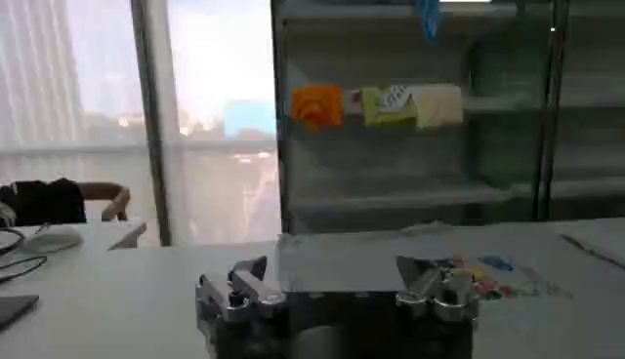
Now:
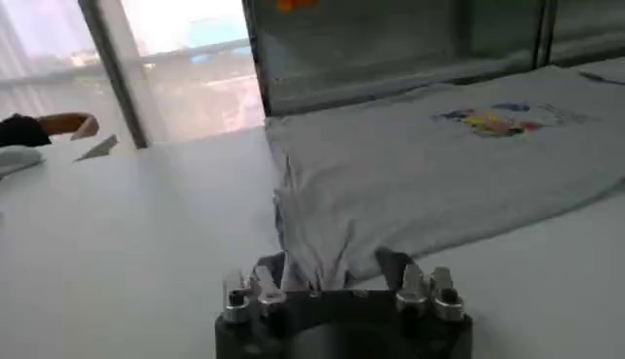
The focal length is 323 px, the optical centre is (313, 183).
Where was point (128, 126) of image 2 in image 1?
[155, 198]
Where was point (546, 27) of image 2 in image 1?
[546, 166]
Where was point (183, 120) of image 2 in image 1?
[206, 199]
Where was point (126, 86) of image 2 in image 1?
[162, 163]
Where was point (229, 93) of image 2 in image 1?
[252, 180]
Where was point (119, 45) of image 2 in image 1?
[165, 129]
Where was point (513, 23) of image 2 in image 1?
[516, 157]
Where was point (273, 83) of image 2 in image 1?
[294, 184]
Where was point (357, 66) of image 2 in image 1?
[372, 178]
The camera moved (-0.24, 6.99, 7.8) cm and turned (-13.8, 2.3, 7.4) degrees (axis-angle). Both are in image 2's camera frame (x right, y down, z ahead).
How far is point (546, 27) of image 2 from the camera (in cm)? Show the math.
In image 1: (546, 166)
Lens distortion: small
Corrected for the turn = (546, 166) rotated by (13.8, -2.3, -7.4) degrees = (529, 57)
Shift in y = 57 - 27 = 30 px
Pixels from centre = 57 - 183 = -126 px
Depth = (focal length * move down - pixels from centre * move ahead) / shift = (323 * 6.99 - (-126) * 7.8) / 30 = (2257.77 - (-982.8)) / 30 = 3240.57 / 30 = 108.0 cm
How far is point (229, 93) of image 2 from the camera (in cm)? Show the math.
In image 1: (252, 180)
Lens distortion: small
Corrected for the turn = (252, 180) rotated by (13.8, -2.3, -7.4) degrees = (231, 110)
Shift in y = 110 - 93 = 17 px
Pixels from centre = 110 - 183 = -73 px
Depth = (focal length * move down - pixels from centre * move ahead) / shift = (323 * 6.99 - (-73) * 7.8) / 17 = (2257.77 - (-569.4)) / 17 = 2827.17 / 17 = 166.3 cm
